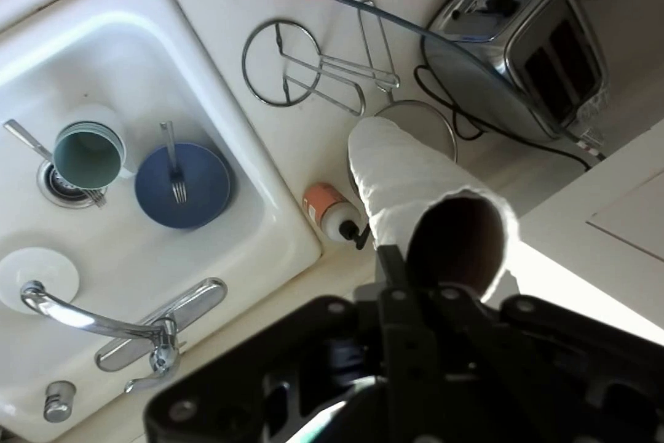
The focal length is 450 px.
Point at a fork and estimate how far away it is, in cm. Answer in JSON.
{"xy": [176, 176], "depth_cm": 85.3}
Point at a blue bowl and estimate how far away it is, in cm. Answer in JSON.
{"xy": [204, 168], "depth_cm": 85.4}
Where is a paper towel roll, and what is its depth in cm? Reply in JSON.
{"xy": [417, 202], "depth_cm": 16.8}
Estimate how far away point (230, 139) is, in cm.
70.9
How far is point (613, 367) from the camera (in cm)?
10.1
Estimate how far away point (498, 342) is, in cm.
9.8
